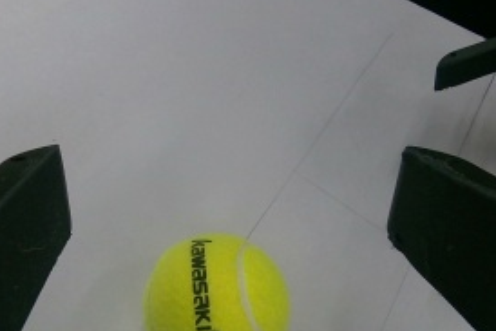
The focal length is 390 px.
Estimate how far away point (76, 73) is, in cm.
27.5
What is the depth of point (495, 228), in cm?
7.0
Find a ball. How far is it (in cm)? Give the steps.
Location: (216, 310)
Edges: (143, 309), (288, 309)
Size in pixels = 288 − 143 = 145 px
Real size ≈ 6.1 cm
Depth = focal length × real size / size in pixels = 390 × 6.1 / 145 = 16.4 cm
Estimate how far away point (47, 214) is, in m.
0.090
